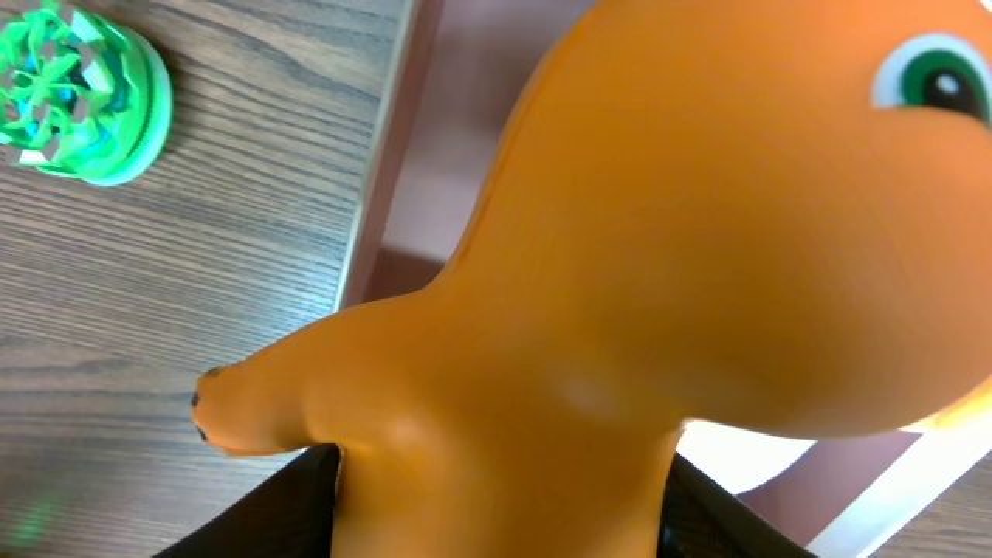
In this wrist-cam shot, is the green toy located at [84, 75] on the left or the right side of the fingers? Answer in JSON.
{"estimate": "left"}
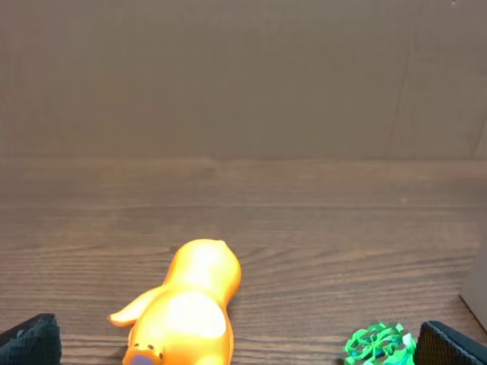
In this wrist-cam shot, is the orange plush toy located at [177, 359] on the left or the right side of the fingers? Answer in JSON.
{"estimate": "left"}
